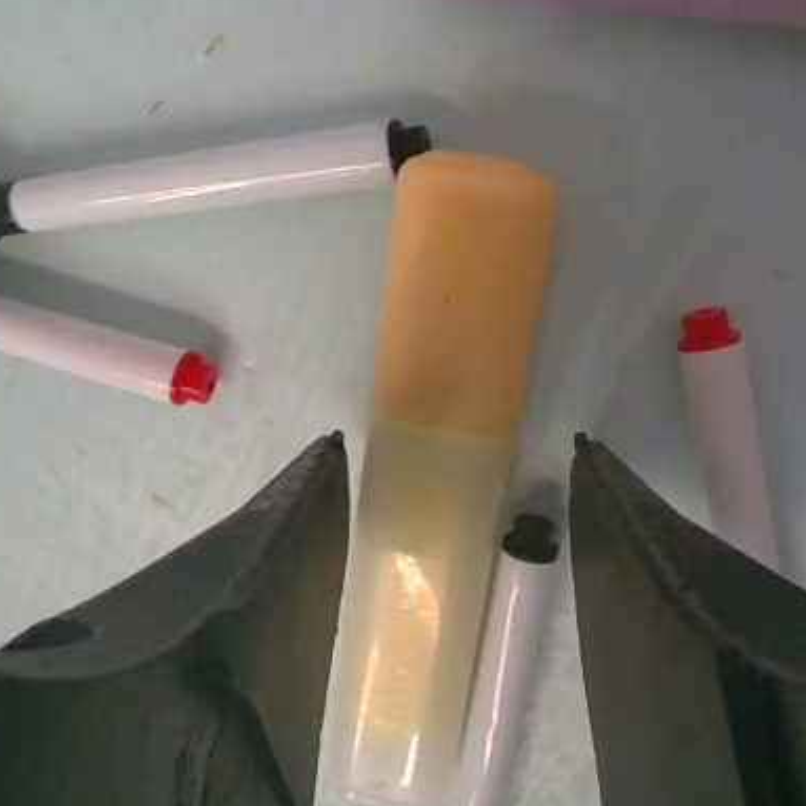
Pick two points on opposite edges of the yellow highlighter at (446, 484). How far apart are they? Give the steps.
Physical size ≈ 2.2 cm
Edges: (363, 472), (502, 492)
Size in pixels = sqrt((502 - 363)^2 + (492 - 472)^2) = 140 px
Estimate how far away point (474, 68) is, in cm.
13.9
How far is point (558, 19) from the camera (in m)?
0.135
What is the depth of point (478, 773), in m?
0.164
